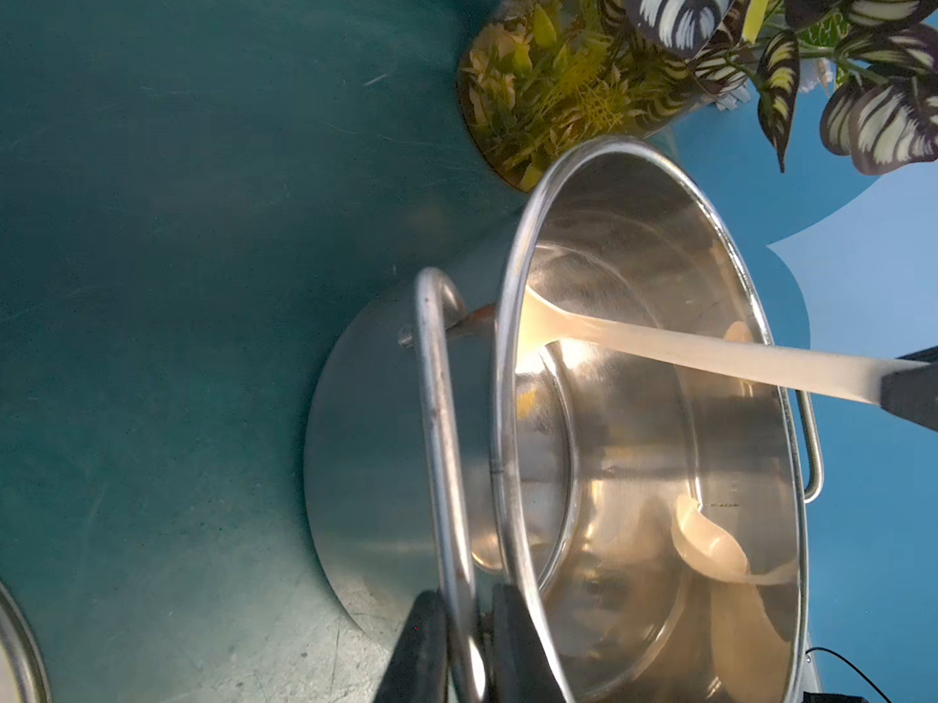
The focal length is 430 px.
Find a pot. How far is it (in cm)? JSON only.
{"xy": [520, 529], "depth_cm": 10.1}
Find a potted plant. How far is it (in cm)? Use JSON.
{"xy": [641, 20], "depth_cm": 20.4}
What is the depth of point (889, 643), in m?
0.60
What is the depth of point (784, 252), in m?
0.64
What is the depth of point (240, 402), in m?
0.22
